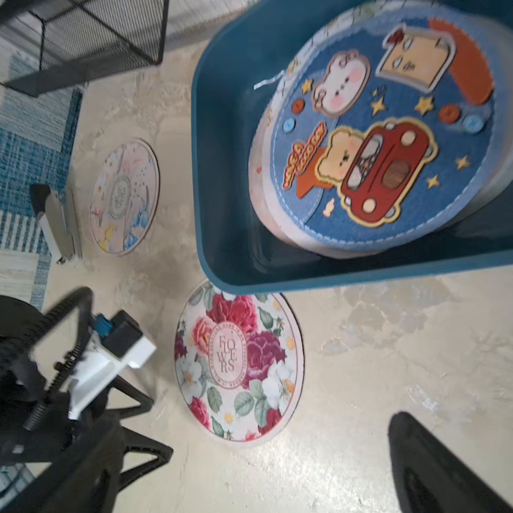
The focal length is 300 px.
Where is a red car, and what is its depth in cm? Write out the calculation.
Location: (399, 147)
Edges: (358, 152), (411, 185)
Size in pixels = sqrt((411 - 358)^2 + (185 - 152)^2) = 62 px
Real size: about 4.9 cm
Depth = focal length * real size / size in pixels = 300 * 4.9 / 62 = 23.7 cm
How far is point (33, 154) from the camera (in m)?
0.616
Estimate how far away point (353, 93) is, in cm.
25.6
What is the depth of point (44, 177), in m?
0.637
